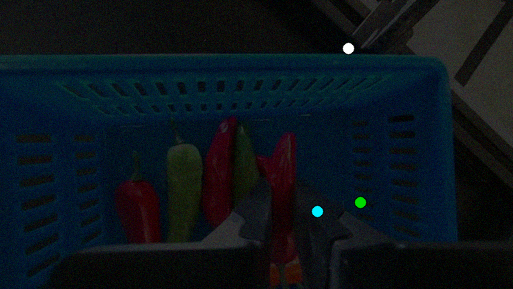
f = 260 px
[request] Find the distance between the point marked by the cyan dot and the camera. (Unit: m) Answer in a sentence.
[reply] From where the picture was taken, the point marked by the cyan dot is about 0.076 metres away.
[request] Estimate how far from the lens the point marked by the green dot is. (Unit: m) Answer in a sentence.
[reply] The point marked by the green dot appears at a camera distance of 0.142 metres.
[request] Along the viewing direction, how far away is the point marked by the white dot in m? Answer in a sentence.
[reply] The camera sees the point marked by the white dot at a depth of 0.143 metres.
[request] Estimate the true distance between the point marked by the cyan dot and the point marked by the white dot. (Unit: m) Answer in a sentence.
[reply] The Euclidean distance from the point marked by the cyan dot to the point marked by the white dot measures 0.103 metres.
